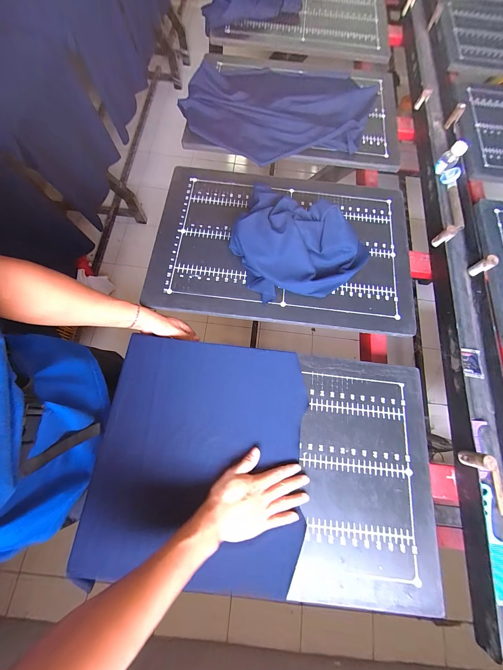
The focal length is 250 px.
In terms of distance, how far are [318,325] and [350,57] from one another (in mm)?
970

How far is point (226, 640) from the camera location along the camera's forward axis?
104.1 cm

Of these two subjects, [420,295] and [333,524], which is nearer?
[333,524]

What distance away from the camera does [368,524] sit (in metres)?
0.42

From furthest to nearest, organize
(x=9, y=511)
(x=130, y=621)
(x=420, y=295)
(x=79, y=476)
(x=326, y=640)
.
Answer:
1. (x=420, y=295)
2. (x=326, y=640)
3. (x=79, y=476)
4. (x=9, y=511)
5. (x=130, y=621)

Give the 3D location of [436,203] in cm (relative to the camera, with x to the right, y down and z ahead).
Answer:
(46.8, -33.2, 62.0)

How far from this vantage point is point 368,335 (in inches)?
21.26

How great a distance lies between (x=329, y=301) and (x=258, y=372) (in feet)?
0.73

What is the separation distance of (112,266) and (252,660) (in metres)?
2.02

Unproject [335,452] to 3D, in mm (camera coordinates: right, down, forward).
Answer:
(155, 217, 453)

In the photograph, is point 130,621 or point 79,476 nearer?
point 130,621

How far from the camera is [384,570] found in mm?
401

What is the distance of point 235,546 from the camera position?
1.319 feet

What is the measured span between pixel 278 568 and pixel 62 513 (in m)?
0.38

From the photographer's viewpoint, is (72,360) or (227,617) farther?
(227,617)

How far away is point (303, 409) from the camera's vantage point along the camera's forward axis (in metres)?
0.47

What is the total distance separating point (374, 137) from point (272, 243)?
1.655ft

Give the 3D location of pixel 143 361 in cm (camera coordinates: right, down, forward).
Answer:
(-21.9, 5.4, 49.8)

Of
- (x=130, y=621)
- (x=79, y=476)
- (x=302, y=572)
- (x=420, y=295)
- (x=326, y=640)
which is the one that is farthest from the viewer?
(x=420, y=295)

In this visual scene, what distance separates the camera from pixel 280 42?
858mm

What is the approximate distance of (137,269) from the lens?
1.57 meters

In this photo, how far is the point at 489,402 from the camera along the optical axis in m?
0.49

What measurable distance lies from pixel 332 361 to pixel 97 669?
488 millimetres
